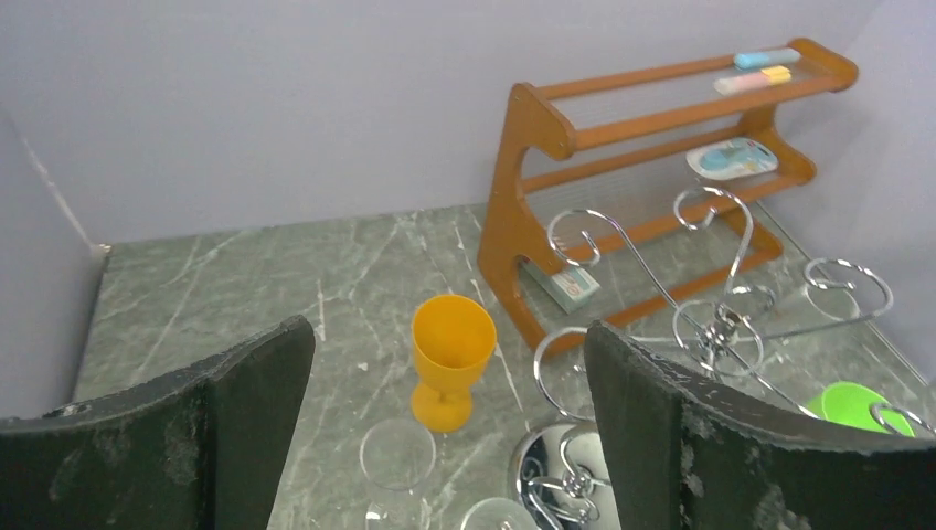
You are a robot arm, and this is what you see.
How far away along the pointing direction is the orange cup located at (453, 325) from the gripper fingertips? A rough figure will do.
Approximately 8 in.
